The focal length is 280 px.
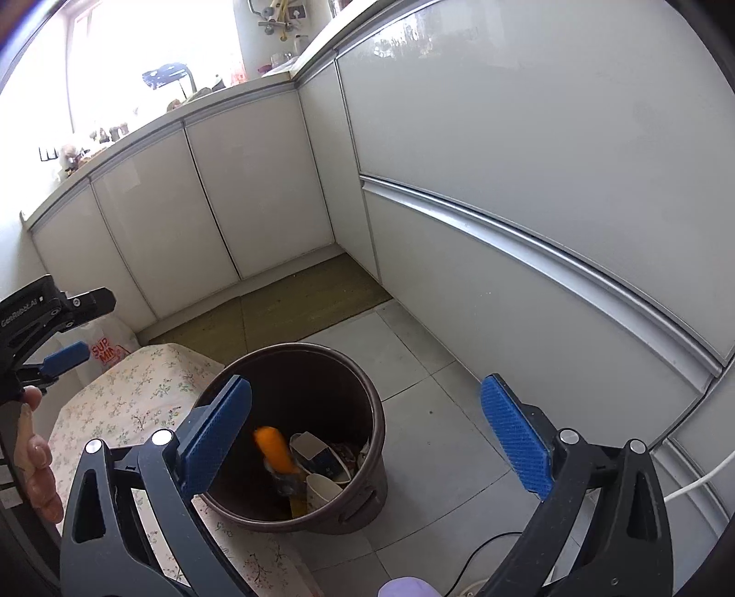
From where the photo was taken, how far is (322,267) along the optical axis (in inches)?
44.72

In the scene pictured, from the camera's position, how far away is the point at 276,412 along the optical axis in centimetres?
43.5

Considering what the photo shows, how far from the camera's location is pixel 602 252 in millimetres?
189

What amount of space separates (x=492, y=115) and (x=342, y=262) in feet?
3.073

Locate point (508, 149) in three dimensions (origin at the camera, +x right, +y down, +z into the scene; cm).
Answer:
(14.9, -15.9, 24.1)

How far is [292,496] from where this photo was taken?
396 millimetres

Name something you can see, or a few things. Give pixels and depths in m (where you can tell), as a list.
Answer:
- white paper cup (321, 491): 0.365 m
- pale grey tiled floor (413, 368): 0.668 m
- white cable (703, 479)
- blue-and-white carton (321, 456): 0.405 m

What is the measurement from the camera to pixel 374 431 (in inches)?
10.31

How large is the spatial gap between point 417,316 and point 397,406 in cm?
21.6

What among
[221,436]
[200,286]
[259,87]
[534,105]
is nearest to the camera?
[221,436]

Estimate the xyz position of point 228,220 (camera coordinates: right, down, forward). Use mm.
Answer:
(-488, -279, 884)

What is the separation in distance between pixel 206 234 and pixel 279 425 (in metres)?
0.743

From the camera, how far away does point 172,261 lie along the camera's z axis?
844mm

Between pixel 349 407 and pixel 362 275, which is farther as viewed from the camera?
pixel 362 275

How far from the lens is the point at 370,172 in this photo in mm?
572

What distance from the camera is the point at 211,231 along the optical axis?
872mm

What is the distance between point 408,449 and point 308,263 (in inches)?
32.74

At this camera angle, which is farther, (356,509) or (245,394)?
(356,509)
